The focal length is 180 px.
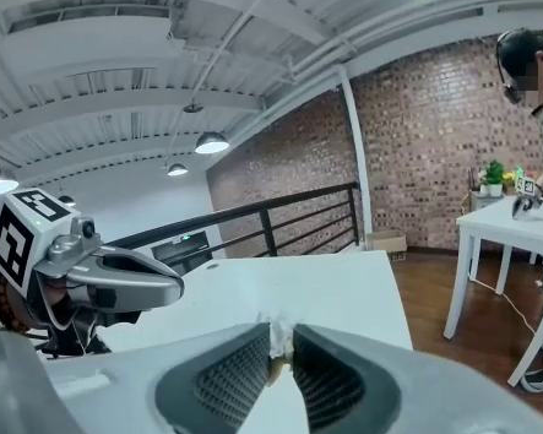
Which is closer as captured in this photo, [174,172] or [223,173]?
[174,172]

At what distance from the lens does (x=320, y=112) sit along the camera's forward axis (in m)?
2.645

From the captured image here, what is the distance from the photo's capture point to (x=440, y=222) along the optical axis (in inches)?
66.35

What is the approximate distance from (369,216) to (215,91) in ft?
10.570

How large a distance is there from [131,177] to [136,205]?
2.899 feet

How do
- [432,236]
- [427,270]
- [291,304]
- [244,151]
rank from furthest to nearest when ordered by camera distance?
[244,151] → [432,236] → [427,270] → [291,304]

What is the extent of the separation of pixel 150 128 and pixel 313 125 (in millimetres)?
3406

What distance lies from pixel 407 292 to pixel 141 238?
6.762 ft

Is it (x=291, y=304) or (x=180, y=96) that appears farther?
(x=180, y=96)

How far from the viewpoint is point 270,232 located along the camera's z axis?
1.531 m

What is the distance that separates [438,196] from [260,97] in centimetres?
353.8

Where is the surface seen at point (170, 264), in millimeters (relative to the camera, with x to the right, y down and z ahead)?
(-619, 280, 1049)

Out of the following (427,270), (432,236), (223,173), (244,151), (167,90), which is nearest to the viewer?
(427,270)

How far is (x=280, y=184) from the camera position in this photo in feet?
12.246

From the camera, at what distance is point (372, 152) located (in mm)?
2198

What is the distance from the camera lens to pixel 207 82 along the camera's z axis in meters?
2.645

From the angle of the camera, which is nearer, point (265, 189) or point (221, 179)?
point (265, 189)

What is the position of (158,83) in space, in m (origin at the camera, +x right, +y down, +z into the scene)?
(-1.684, -2.000, 2.274)

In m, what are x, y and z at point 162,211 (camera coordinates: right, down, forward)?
(-3.534, -0.222, 5.626)

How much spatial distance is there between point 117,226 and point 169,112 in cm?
378.8

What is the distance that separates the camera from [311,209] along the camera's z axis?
324.1cm

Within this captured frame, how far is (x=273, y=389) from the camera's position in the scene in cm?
20.5

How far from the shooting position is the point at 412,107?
5.462 feet
